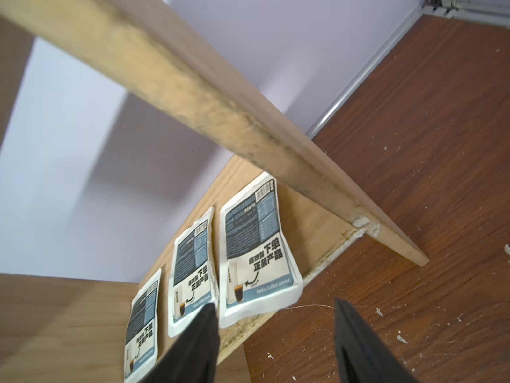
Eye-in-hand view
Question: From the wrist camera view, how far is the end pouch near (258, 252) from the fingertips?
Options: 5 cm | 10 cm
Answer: 10 cm

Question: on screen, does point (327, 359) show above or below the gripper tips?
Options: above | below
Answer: below

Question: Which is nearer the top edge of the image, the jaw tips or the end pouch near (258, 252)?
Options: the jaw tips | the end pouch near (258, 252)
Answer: the end pouch near (258, 252)

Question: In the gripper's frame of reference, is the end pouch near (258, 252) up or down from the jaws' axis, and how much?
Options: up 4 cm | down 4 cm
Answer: down 4 cm

